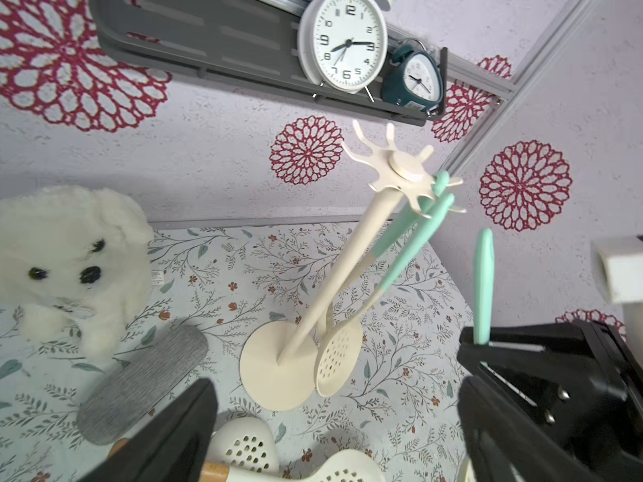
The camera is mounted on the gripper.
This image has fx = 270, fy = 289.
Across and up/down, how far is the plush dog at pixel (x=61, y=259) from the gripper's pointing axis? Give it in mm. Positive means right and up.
[-275, -47]
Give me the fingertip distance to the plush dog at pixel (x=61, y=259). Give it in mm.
323
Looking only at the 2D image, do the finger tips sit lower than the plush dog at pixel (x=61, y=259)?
yes
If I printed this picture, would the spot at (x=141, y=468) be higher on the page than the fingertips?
no
